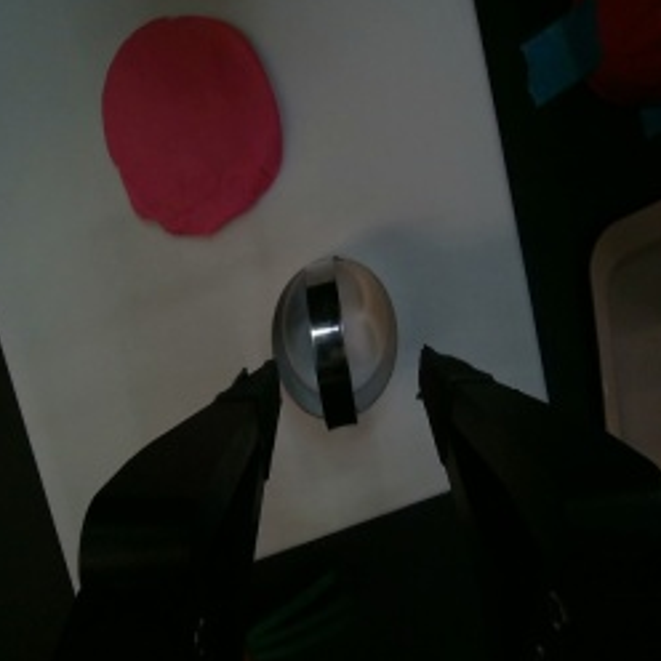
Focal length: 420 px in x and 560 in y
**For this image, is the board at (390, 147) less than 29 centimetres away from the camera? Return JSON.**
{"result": true}

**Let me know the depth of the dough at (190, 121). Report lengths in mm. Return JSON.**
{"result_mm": 200}

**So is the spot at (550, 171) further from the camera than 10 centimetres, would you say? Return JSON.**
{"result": true}

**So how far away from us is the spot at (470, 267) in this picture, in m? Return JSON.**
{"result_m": 0.210}

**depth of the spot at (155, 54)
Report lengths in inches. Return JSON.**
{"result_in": 7.8}

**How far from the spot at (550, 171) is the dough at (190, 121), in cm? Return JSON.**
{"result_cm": 17.8}

